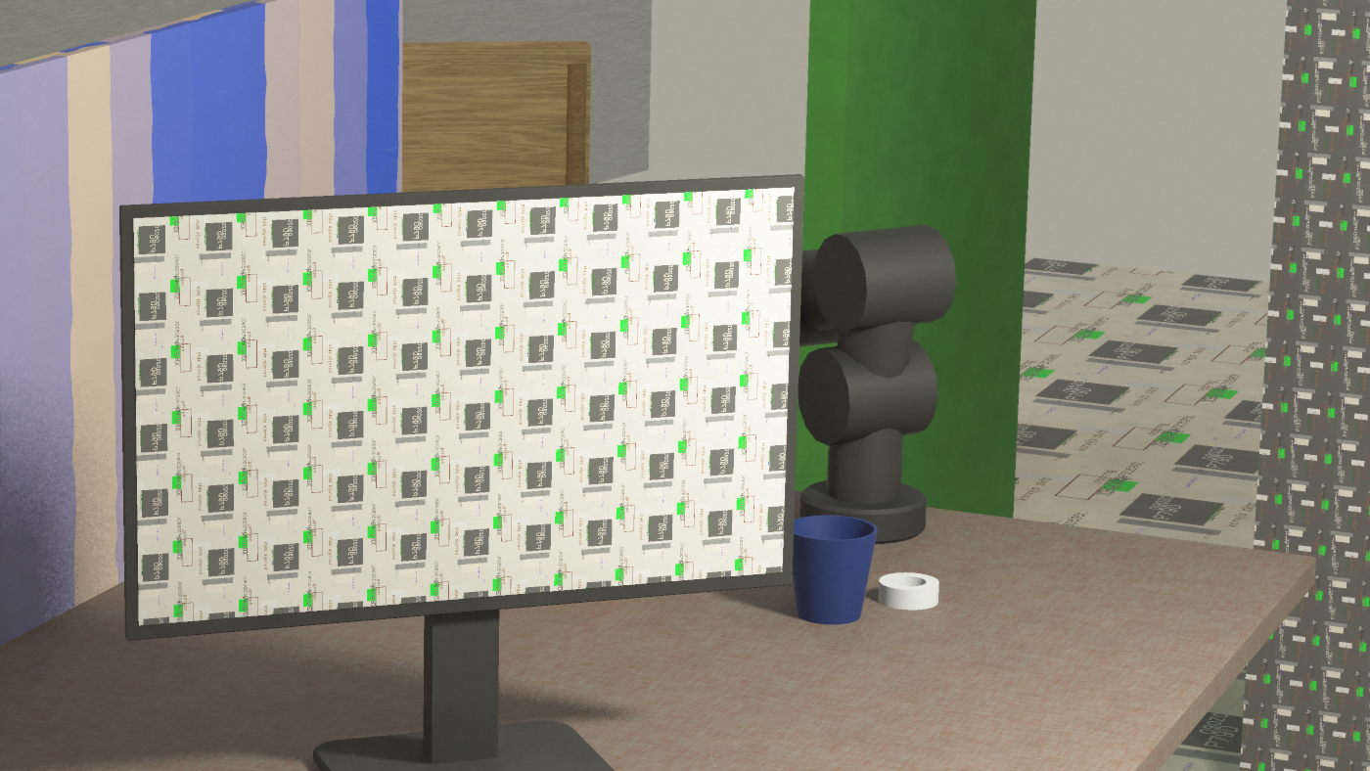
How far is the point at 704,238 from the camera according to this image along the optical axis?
2986 mm

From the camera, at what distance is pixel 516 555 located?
2996 millimetres

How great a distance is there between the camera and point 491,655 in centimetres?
302.0

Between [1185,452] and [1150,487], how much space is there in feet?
0.828

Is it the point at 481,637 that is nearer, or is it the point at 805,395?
the point at 481,637

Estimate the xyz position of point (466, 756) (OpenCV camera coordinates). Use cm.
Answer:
(-17.5, 29.7, 303.3)

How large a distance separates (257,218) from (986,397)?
2573mm

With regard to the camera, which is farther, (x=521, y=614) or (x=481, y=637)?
(x=521, y=614)

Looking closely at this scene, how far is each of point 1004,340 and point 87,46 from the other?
2.236 meters

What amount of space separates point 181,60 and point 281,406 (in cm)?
70.8

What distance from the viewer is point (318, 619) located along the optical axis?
295.2 cm

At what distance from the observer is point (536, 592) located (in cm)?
300.9

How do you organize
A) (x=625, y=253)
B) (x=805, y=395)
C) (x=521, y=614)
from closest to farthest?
(x=625, y=253) < (x=521, y=614) < (x=805, y=395)

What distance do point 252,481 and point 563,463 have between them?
0.250m

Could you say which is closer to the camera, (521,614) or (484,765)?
(484,765)

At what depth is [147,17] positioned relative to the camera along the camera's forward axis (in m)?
7.448

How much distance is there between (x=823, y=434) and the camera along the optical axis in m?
3.698

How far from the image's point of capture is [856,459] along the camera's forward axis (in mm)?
3698

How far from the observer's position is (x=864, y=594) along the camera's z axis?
11.332ft

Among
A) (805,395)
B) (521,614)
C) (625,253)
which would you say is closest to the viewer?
(625,253)

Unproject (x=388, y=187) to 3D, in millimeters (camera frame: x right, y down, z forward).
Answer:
(-310, -207, 3953)

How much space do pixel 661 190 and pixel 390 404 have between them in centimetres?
27.0

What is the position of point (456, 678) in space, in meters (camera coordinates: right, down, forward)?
(-0.182, 0.233, 3.014)
